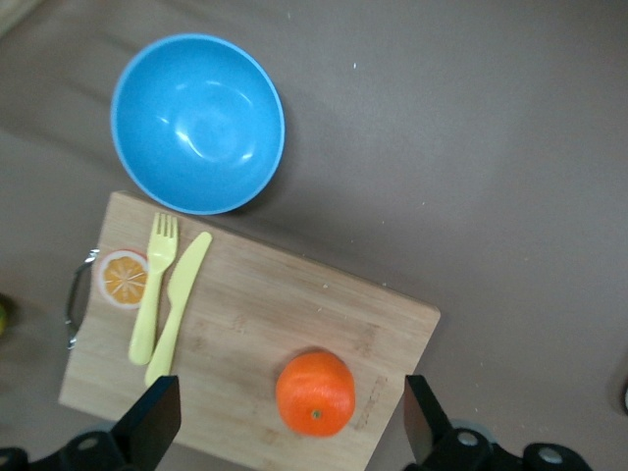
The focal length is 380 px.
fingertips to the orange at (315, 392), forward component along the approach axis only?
0.155 meters
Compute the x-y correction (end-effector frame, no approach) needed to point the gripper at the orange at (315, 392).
0.008 meters to the right, 0.083 meters down
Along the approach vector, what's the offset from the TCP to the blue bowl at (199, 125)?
0.178 meters
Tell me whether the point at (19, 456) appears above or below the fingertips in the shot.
below
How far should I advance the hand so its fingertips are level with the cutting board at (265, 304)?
0.201 meters
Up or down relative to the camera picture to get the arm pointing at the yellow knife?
up
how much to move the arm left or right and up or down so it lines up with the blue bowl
0.092 meters to the left, 0.147 meters up
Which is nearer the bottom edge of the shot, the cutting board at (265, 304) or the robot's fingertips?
the robot's fingertips
